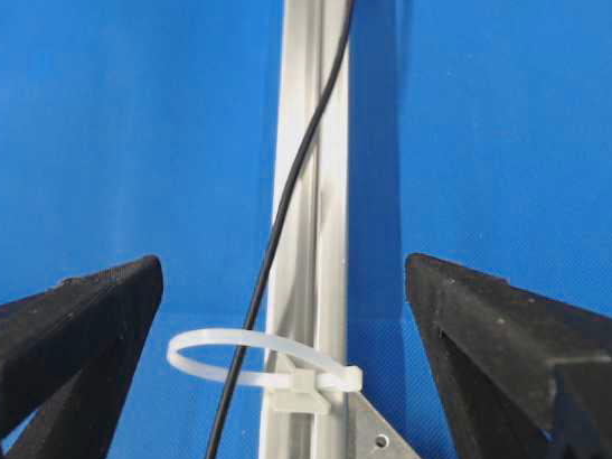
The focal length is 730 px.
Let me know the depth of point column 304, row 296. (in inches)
approx. 10.8 inches
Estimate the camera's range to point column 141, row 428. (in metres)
approx. 0.280 metres
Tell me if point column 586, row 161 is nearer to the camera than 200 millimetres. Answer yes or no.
no
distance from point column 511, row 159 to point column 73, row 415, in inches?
approx. 10.0 inches
